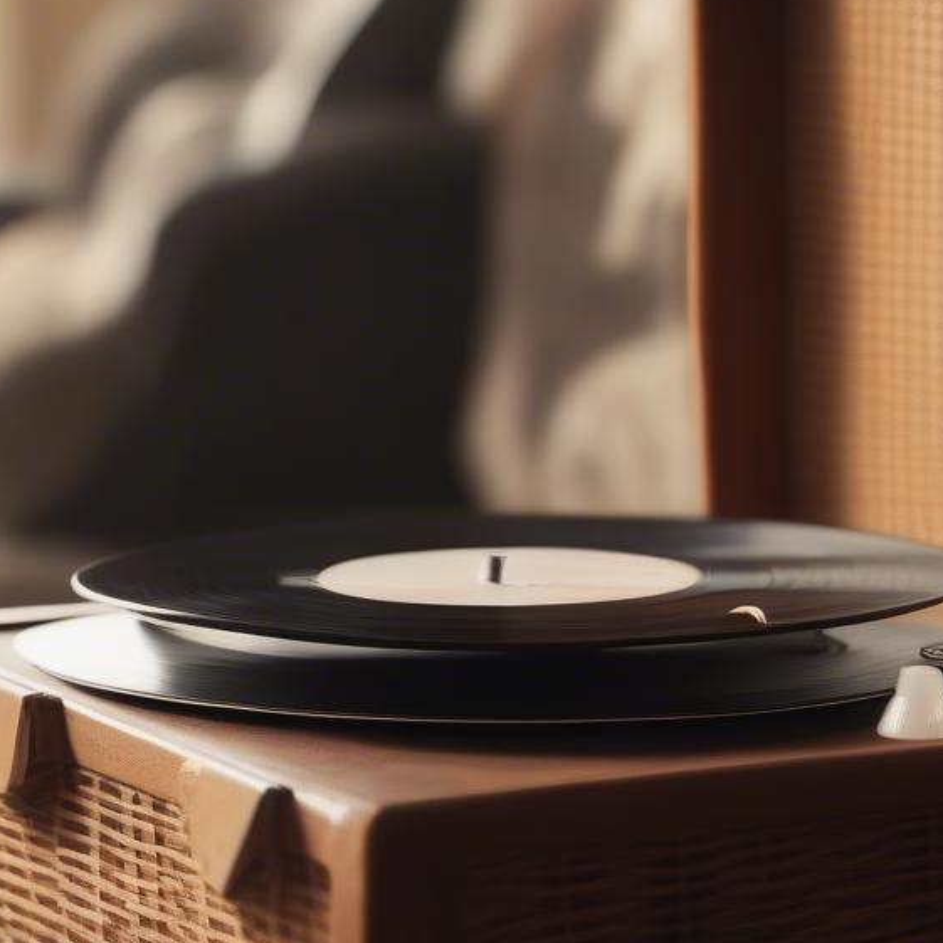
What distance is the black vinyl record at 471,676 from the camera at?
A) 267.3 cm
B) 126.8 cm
B) 126.8 cm
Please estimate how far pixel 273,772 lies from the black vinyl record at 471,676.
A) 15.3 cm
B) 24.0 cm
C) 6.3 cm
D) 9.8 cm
D) 9.8 cm
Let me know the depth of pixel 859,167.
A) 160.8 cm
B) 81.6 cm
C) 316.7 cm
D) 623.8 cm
A) 160.8 cm
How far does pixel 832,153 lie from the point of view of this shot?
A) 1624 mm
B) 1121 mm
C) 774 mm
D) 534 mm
A) 1624 mm
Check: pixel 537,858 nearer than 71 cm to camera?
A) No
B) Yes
A) No
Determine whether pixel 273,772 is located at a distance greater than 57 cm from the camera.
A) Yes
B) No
A) Yes
